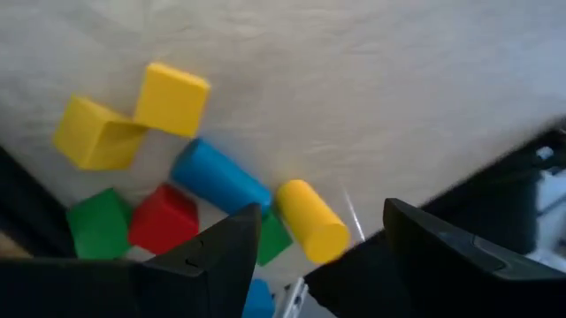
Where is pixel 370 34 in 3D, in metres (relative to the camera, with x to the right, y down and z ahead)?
(0.057, -0.086, 0.191)

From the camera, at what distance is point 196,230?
17.1 centimetres

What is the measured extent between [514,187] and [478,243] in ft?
0.96

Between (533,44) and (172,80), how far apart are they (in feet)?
0.95

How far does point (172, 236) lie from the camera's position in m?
0.17

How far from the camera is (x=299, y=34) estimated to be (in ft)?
0.58

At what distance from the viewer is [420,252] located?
7.8 centimetres

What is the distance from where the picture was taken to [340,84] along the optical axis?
0.653 feet

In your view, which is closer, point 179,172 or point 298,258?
point 179,172

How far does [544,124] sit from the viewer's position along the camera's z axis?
0.938 ft

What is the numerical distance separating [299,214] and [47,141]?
0.494ft

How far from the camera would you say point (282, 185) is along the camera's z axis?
21.6cm

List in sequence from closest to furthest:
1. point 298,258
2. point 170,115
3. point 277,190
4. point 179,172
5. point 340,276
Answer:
point 170,115
point 179,172
point 277,190
point 298,258
point 340,276

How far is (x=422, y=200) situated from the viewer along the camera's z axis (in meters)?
0.27

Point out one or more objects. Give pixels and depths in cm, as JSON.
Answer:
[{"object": "blue cylinder", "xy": [219, 179], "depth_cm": 17.0}, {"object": "green block", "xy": [100, 223], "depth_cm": 16.8}, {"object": "red block", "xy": [166, 216], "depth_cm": 16.3}, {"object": "yellow cylinder", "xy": [311, 222], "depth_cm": 17.6}]

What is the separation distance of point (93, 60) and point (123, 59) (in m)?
0.01

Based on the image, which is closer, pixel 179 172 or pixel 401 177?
pixel 179 172

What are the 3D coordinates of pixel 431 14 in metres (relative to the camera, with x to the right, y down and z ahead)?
(0.102, -0.104, 0.199)
